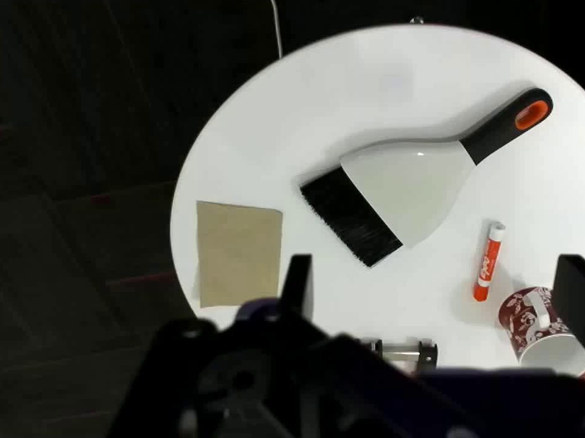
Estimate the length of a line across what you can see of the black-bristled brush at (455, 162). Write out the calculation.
Actual span ≈ 26.5 cm
Endpoints: (328, 225), (544, 119)
Apparent span = √((544 - 328)² + (225 - 119)²) = 241 px
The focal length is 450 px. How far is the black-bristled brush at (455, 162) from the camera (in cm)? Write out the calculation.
Distance = focal length · actual span / apparent span = 450 · 26.5 / 241 = 49.5 cm
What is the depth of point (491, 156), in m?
0.52
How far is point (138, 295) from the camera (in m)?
1.54
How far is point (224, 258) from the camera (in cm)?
59.6
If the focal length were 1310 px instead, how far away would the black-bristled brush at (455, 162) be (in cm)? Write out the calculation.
Distance = focal length · actual span / apparent span = 1310 · 26.5 / 241 = 144.0 cm
